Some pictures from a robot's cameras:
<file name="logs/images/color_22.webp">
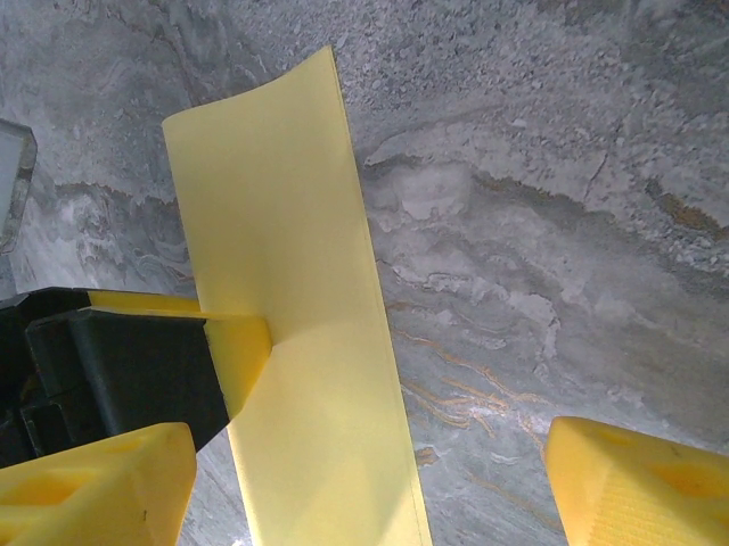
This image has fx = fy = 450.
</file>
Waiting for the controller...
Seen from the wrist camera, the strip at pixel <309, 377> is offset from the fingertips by 2.4 cm to the left.
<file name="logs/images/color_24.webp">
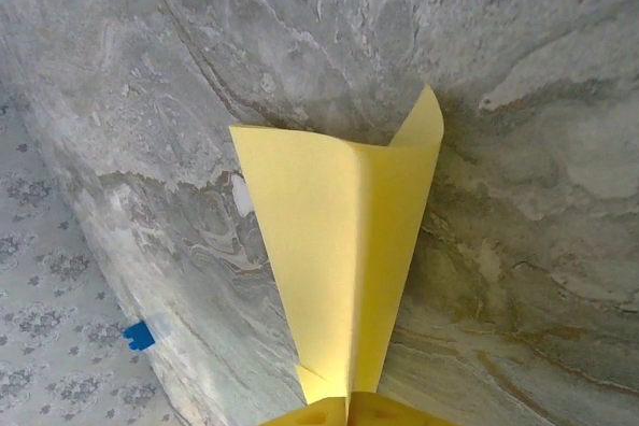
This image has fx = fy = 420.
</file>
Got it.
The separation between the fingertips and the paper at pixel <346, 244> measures 4.5 cm.
